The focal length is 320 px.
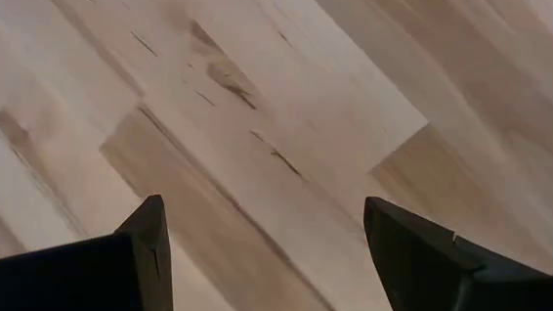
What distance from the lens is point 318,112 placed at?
14.0cm

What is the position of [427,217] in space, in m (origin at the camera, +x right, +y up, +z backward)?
(0.065, -0.027, -0.135)

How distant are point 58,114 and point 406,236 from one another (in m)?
0.187

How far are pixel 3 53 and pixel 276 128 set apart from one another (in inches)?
6.53

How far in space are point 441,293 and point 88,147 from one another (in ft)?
0.584

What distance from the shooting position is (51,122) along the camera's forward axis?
0.580 feet

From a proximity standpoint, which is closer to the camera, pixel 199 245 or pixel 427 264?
pixel 427 264

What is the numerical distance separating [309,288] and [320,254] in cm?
1.9

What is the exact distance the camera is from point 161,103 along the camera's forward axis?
158mm

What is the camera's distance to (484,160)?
0.126 meters

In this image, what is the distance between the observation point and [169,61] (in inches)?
6.06

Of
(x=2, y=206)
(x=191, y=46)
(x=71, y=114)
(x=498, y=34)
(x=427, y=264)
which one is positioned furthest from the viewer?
(x=2, y=206)

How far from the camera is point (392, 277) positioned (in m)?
0.088

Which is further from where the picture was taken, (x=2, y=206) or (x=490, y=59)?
(x=2, y=206)

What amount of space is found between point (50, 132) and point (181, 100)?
0.282 feet

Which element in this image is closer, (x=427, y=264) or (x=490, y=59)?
(x=427, y=264)

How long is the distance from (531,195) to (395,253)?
80mm

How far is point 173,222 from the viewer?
166 millimetres

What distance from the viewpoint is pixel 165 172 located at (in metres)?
0.163

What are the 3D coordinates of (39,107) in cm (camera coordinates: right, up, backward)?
(-13.4, 2.7, -17.8)

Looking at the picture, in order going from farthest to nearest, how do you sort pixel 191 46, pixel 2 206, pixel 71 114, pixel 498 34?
pixel 2 206 → pixel 71 114 → pixel 191 46 → pixel 498 34

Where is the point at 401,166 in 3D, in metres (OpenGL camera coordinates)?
(0.053, -0.005, -0.135)

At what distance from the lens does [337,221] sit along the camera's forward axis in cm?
14.4
